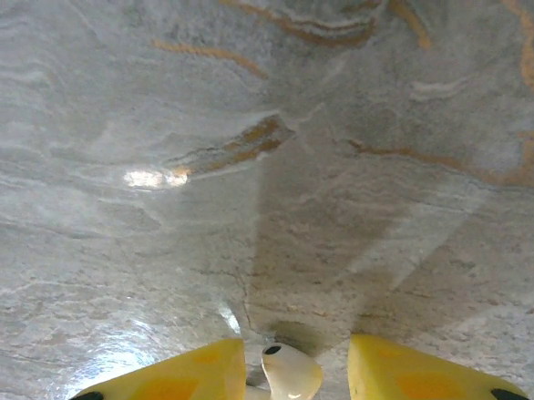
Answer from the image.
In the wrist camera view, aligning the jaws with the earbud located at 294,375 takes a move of 0.001 m to the left and 0.002 m down.
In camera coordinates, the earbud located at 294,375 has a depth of 0.090 m.
